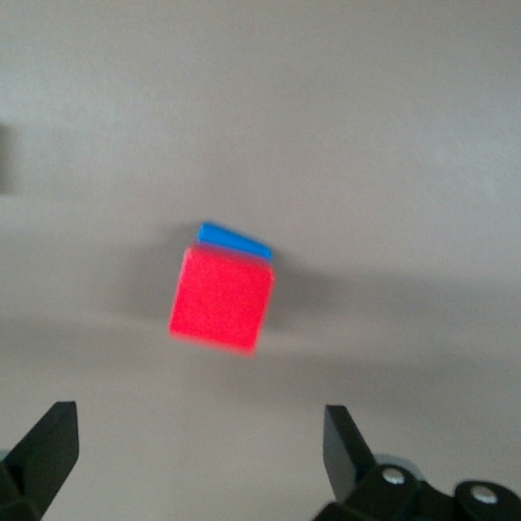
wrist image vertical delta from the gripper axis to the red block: 32mm up.
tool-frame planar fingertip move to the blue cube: 12mm right; 60mm up.
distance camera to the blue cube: 283mm.
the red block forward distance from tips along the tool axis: 70mm.
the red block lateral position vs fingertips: 5mm right.
